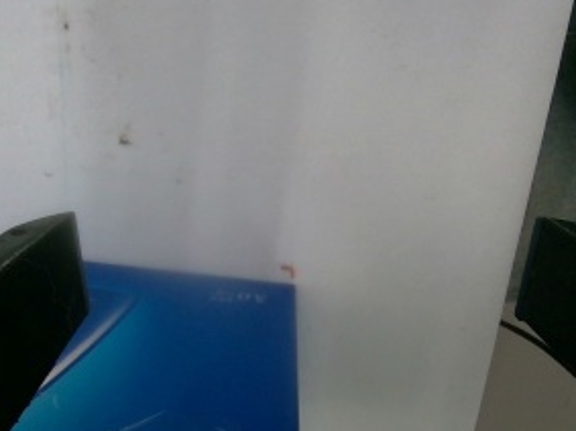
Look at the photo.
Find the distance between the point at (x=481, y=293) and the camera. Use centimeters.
30.1 centimetres

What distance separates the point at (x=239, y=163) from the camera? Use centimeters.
27.8 centimetres

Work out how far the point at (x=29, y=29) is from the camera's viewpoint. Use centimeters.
25.6 centimetres

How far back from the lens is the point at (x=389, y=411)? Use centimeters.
32.5 centimetres

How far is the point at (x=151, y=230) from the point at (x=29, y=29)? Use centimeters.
14.4 centimetres

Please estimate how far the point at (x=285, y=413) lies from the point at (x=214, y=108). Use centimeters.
17.8 centimetres

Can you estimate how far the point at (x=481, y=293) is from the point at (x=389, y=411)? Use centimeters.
10.8 centimetres

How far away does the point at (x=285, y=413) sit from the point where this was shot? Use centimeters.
17.5 centimetres

